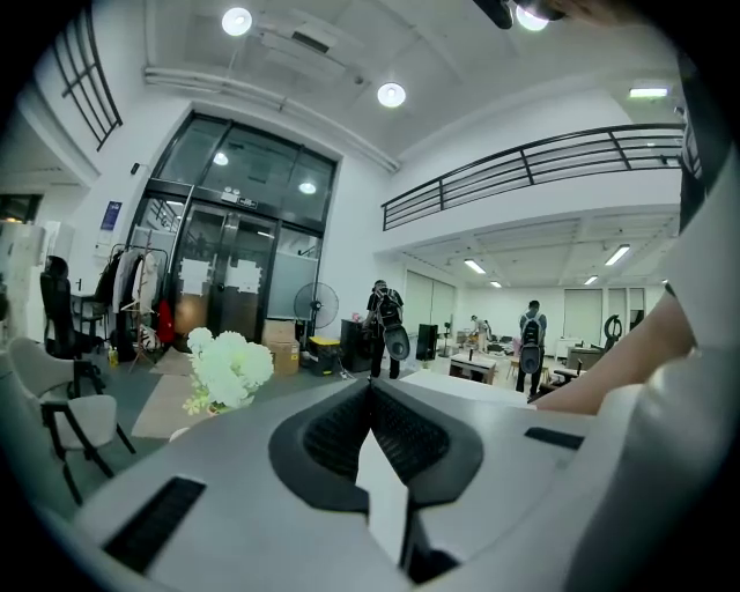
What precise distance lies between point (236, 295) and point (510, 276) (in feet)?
26.053

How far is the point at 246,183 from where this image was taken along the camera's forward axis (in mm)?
2832

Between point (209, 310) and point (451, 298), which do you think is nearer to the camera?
point (209, 310)

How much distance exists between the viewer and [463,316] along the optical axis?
7376 mm

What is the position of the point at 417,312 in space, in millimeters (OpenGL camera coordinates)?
(1665, -653, -5916)

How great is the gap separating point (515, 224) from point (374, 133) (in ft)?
12.922

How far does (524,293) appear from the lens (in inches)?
226.04

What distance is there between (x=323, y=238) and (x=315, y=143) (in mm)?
2453

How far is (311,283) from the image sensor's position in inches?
139.28

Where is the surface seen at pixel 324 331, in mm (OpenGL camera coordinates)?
(-967, -801, -3646)

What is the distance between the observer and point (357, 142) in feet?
12.094

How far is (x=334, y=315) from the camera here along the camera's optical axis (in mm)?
3514

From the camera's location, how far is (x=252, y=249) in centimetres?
294.3

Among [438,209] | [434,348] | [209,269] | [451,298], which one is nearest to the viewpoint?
[209,269]

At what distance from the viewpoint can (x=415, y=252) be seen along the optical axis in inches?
190.44

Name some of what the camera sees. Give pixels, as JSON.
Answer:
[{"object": "pink vase", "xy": [213, 408]}]

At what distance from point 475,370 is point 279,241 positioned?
164.54 inches
